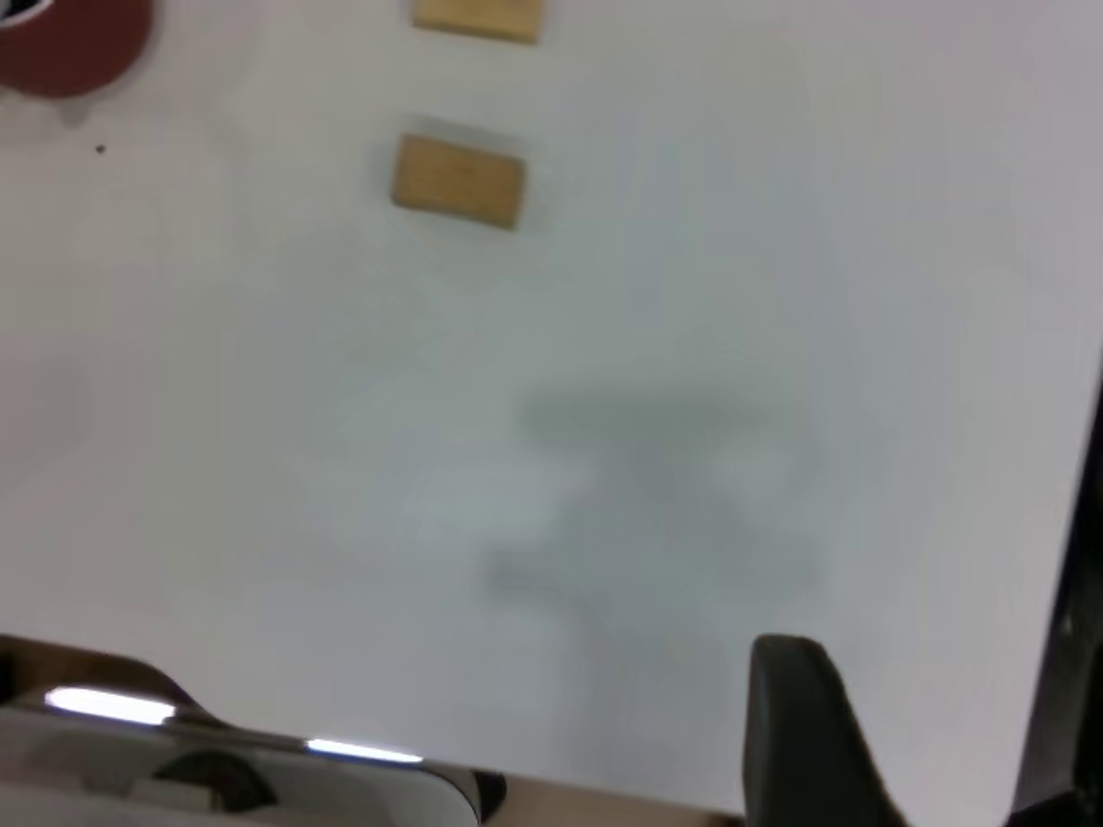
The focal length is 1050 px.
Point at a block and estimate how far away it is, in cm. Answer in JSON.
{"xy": [450, 180], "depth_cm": 50.3}
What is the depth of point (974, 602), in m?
0.542
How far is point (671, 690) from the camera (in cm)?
53.4
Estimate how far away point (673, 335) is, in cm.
53.4
